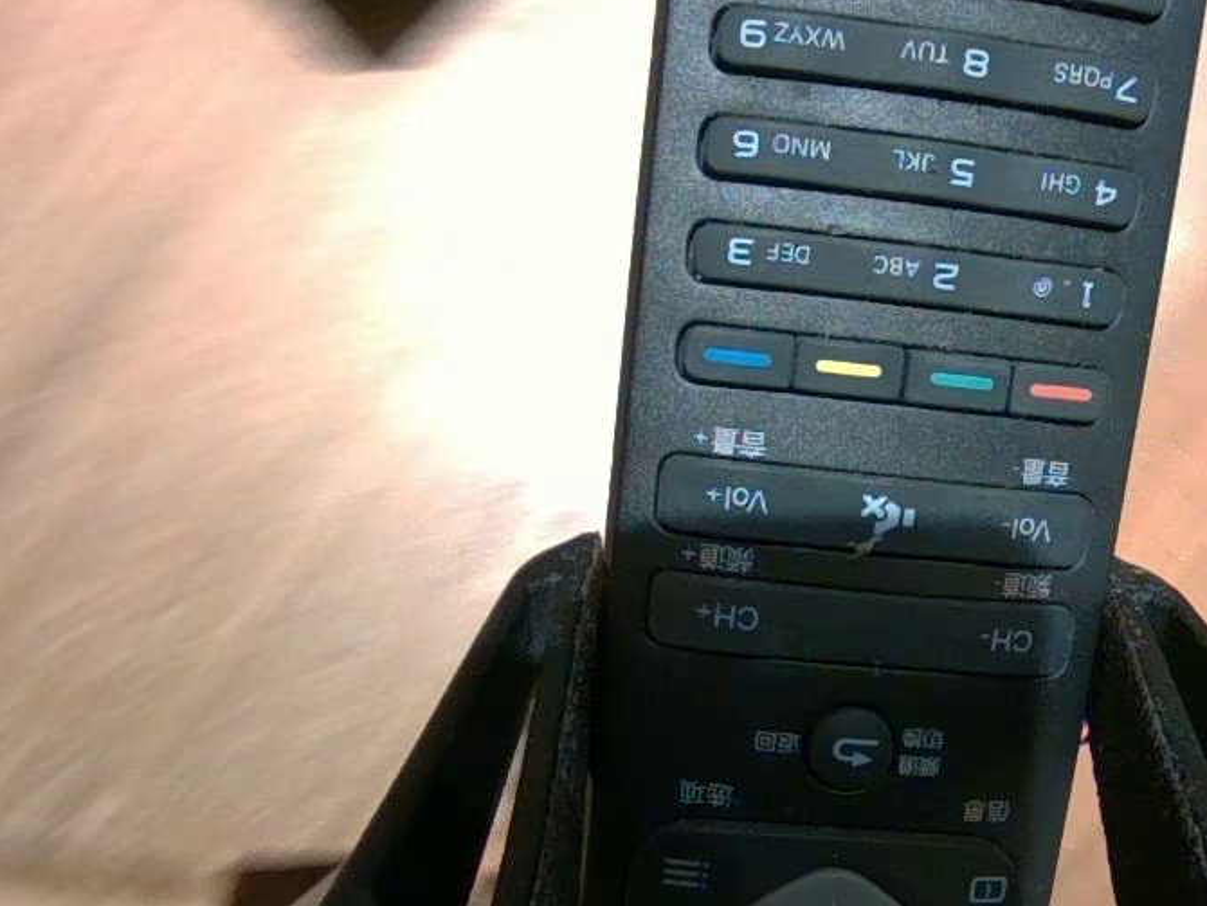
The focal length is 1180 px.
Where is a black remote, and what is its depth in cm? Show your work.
Position in the image: (917, 107)
Edge pixels: (610, 561), (1099, 610)
Apparent span = √((1099 − 610)² + (610 − 561)²) = 491 px
Actual span ≈ 4.2 cm
Distance from the camera = focal length × actual span / apparent span = 1180 × 4.2 / 491 = 10.1 cm
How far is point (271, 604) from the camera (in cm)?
21.1
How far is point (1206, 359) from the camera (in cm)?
31.1
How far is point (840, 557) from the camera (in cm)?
10.0
